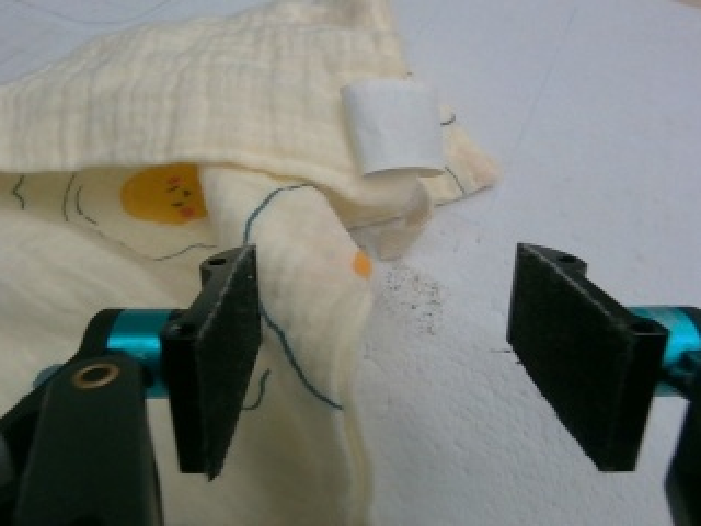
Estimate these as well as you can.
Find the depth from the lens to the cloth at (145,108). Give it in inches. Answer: roughly 5 in
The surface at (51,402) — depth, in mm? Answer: roughly 57 mm
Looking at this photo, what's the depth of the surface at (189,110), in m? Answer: roughly 0.12 m
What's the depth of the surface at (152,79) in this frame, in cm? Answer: roughly 13 cm
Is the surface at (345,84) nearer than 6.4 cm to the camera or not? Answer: no
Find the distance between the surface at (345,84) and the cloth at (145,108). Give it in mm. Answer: roughly 55 mm
